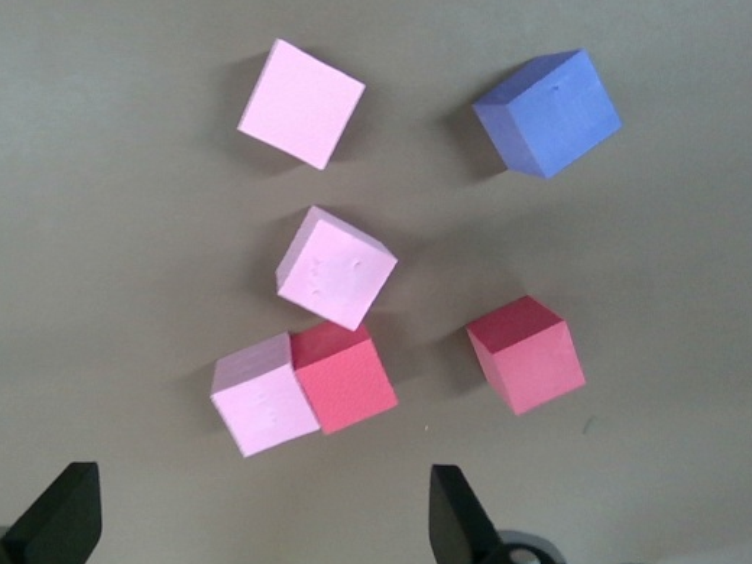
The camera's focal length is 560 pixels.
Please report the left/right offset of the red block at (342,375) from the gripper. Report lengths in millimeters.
right 41 millimeters

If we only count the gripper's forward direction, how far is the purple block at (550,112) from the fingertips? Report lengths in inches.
8.4 inches

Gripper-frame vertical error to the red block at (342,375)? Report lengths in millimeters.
down 27 millimeters

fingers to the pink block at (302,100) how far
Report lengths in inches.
10.2 inches

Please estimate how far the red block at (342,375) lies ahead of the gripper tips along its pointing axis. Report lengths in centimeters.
24.7 centimeters

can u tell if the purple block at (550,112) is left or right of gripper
right

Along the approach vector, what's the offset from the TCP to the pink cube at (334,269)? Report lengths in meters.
0.230 meters

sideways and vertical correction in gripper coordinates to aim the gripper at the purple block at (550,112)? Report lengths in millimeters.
right 174 millimeters / up 156 millimeters

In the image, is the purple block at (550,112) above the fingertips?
yes

